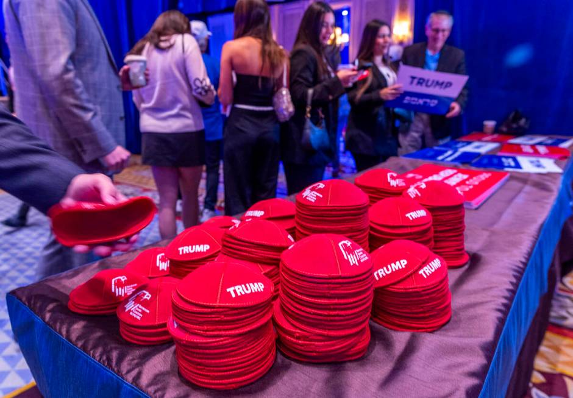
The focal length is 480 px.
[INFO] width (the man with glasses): 0.48 m
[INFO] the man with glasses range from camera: 3.33 m
